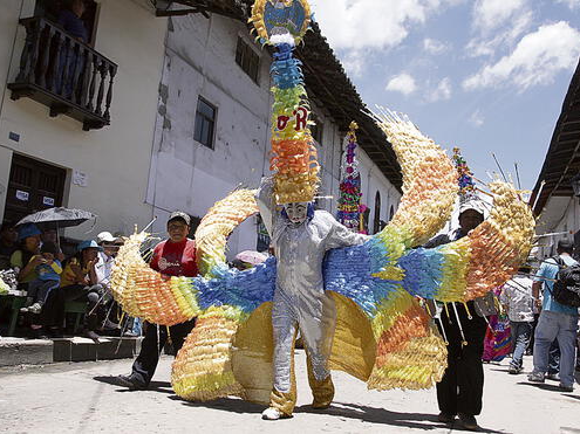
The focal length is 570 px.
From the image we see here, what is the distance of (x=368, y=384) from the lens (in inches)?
156

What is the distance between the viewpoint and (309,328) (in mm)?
3970

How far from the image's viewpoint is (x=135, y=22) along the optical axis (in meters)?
10.6

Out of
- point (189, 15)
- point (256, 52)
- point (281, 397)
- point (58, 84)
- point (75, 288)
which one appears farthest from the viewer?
point (256, 52)

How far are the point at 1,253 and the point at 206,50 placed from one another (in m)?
7.22

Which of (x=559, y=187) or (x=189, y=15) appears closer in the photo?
(x=189, y=15)

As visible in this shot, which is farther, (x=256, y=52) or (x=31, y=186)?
(x=256, y=52)

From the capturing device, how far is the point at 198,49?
1243 cm

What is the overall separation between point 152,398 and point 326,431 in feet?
5.11

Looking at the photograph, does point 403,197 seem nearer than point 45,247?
Yes

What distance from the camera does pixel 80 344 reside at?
660cm

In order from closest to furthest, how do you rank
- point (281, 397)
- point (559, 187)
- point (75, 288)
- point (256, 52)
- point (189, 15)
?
point (281, 397) < point (75, 288) < point (189, 15) < point (256, 52) < point (559, 187)

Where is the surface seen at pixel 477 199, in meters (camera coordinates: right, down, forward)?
(1.38, -0.13, 4.13)

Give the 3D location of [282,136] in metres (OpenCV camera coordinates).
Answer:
(-0.05, -0.58, 4.08)

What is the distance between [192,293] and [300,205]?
1.18m

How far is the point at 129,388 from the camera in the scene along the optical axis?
464cm

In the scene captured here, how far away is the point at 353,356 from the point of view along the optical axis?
4.17 metres

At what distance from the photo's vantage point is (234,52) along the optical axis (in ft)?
45.7

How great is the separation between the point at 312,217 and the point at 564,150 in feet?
43.6

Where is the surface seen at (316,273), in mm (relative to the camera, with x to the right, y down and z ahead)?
(191, 396, 3982)

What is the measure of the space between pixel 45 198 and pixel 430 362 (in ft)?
23.6

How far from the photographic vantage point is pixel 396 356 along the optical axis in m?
3.87

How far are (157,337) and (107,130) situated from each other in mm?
6239
